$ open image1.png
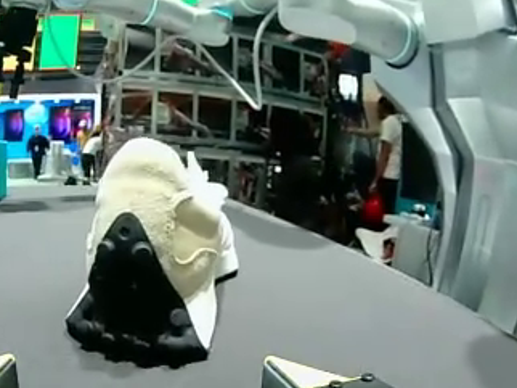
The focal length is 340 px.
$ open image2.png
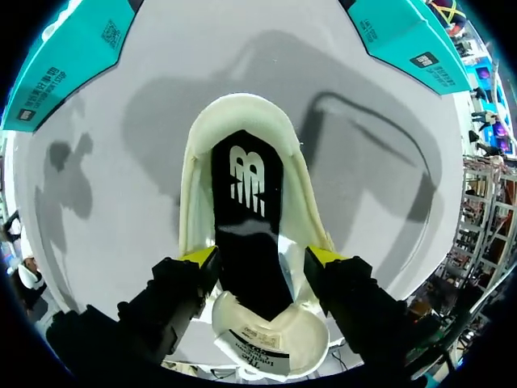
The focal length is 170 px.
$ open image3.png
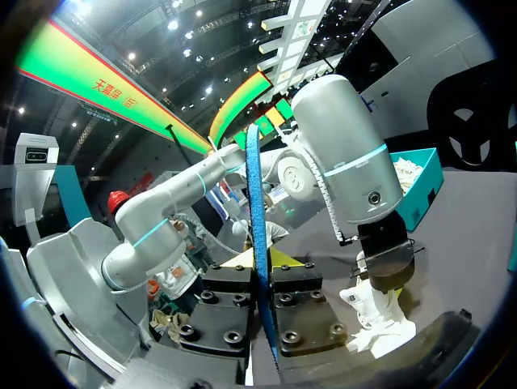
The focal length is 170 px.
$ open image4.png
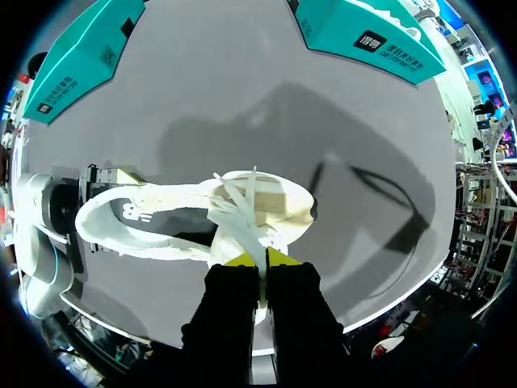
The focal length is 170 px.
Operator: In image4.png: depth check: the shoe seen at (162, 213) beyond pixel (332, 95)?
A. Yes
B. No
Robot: B
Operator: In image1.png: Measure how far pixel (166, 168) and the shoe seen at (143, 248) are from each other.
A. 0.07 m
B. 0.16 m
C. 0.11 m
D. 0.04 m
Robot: D
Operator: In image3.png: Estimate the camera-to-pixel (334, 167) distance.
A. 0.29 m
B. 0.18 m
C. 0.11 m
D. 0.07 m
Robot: B
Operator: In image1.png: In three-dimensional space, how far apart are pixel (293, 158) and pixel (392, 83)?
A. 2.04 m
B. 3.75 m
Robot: A
